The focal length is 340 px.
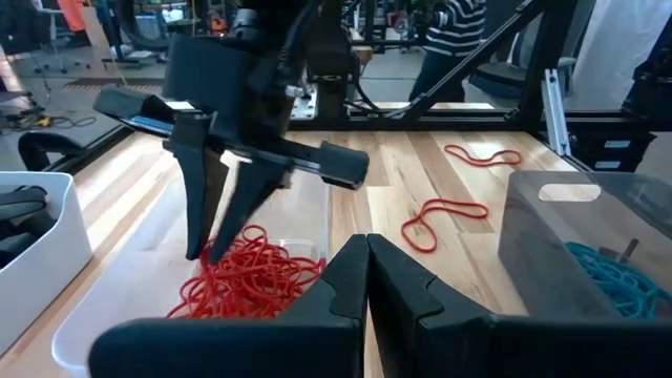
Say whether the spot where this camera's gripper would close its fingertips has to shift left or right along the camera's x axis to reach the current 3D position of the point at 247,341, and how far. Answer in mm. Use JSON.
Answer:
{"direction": "left", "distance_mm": 20}

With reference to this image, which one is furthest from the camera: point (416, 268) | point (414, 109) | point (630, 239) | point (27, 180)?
point (414, 109)

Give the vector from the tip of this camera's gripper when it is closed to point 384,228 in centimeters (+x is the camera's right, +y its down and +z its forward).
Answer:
(4.1, 2.1, 26.4)

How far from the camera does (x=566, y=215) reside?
0.338 m

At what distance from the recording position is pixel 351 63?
0.553m

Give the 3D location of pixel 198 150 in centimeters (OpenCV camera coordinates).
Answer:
(-8.7, -2.6, 21.1)

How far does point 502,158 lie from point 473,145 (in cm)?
5.6

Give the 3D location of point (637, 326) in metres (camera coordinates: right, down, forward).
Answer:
(0.031, 0.014, 0.035)

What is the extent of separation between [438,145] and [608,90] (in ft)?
8.681

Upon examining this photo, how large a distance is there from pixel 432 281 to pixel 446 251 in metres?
0.286

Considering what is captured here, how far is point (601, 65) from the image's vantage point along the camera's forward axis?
8.187 feet

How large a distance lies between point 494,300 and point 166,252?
0.308 m

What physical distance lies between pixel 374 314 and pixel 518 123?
63.8cm

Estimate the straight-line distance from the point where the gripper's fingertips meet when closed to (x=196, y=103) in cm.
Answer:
13.2

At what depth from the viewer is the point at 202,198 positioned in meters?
0.221

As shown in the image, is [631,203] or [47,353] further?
[631,203]

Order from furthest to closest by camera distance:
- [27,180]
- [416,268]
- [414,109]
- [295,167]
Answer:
1. [414,109]
2. [27,180]
3. [295,167]
4. [416,268]

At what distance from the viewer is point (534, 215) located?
25.5 cm

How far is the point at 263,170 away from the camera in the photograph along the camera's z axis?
0.215 m

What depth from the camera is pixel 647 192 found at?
0.307 meters

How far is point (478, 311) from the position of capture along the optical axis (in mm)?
60

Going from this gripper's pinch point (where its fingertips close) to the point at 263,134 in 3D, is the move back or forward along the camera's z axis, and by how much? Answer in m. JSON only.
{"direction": "forward", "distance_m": 0.109}

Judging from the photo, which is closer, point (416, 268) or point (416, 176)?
point (416, 268)

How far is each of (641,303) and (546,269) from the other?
0.278ft

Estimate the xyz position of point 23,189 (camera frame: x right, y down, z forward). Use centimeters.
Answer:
(-28.8, -0.2, 30.8)

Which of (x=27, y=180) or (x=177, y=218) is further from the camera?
(x=177, y=218)

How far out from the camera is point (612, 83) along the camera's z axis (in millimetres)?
2385
